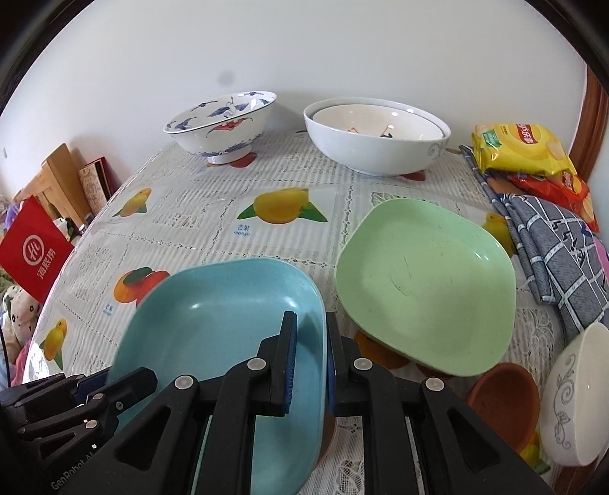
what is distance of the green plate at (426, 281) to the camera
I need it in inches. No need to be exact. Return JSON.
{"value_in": 7}

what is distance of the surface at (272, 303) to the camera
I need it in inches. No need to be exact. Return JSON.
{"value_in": 6}

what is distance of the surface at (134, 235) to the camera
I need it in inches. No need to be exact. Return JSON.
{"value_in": 9}

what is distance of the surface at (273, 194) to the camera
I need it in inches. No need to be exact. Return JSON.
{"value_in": 10}

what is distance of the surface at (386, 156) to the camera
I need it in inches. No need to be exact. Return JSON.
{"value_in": 9}

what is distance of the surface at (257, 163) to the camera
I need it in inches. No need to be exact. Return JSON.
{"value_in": 12}

